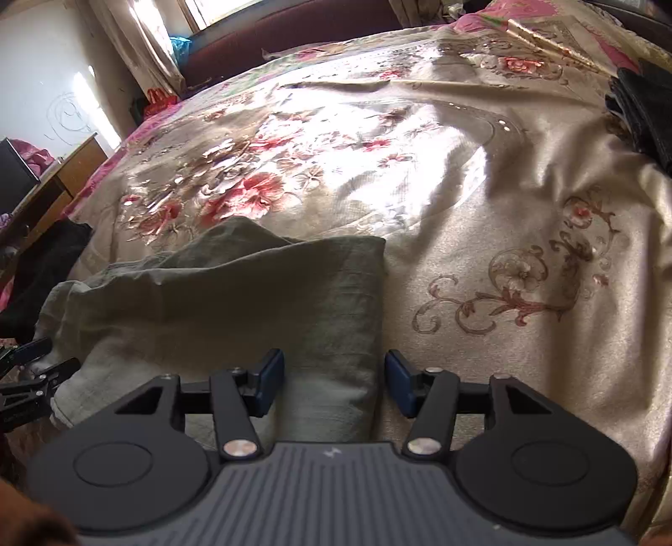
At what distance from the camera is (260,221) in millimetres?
279

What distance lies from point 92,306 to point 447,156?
33.1cm

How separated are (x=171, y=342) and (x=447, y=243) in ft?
0.61

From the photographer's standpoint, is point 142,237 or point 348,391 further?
point 142,237

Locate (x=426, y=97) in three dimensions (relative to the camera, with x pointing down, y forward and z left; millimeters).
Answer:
(-261, 373, -134)

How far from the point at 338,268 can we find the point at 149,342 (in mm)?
132

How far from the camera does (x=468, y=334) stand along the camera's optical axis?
5.94 inches

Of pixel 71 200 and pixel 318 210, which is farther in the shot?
pixel 71 200

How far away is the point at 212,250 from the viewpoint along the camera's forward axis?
0.655 ft

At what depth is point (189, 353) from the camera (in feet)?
0.55

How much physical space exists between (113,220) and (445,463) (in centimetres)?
54.2

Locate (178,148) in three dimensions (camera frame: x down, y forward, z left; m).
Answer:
(-0.289, 0.576, 0.333)

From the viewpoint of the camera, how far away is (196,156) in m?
0.49

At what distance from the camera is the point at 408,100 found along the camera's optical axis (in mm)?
379

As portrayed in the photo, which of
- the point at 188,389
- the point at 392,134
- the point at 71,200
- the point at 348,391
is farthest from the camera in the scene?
the point at 71,200

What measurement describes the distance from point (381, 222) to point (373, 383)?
0.13m

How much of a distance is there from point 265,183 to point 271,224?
3.28 inches

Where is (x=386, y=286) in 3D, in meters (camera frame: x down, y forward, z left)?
(0.002, 0.188, -0.033)

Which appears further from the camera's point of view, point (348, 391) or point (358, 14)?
point (358, 14)

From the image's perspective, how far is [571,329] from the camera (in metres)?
0.13

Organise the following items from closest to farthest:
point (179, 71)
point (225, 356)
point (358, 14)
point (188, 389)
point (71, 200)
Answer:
point (188, 389) → point (225, 356) → point (71, 200) → point (358, 14) → point (179, 71)

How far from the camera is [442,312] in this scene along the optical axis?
164mm

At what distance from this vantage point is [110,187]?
54.8 cm
